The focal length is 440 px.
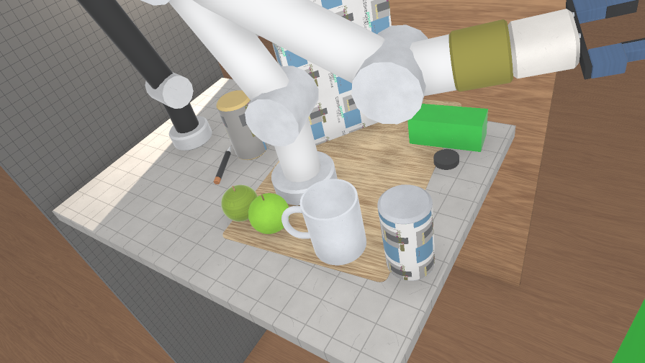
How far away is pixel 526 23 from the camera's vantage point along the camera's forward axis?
478mm

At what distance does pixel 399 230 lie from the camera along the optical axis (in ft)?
1.723

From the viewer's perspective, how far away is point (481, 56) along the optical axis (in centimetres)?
47.4

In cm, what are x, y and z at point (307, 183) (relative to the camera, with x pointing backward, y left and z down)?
(-72.8, 2.5, 0.3)

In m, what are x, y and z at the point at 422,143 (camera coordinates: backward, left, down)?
(-0.795, -0.179, -0.068)

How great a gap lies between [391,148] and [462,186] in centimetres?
15.5

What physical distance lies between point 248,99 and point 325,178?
0.692ft

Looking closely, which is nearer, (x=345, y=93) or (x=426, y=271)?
(x=426, y=271)

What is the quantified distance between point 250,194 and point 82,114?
0.427 meters

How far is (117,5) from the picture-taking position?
0.740 m

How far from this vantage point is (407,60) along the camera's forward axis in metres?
0.493

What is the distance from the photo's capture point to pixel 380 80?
50.2 centimetres

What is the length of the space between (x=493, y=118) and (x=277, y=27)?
0.829 metres

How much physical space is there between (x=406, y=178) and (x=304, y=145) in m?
0.184

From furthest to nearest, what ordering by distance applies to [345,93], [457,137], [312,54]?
[345,93], [457,137], [312,54]

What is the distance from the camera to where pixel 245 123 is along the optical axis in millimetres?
809

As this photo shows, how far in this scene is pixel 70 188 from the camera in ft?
2.944

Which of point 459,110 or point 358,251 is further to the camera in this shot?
point 459,110

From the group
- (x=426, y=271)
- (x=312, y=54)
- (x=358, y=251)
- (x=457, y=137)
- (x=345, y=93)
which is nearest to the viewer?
(x=312, y=54)

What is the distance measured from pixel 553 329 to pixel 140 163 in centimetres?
135.2

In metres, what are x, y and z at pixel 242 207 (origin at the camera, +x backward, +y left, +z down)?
(-0.704, 0.128, 0.041)

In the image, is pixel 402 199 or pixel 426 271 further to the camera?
pixel 426 271

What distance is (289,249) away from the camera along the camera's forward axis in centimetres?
67.6
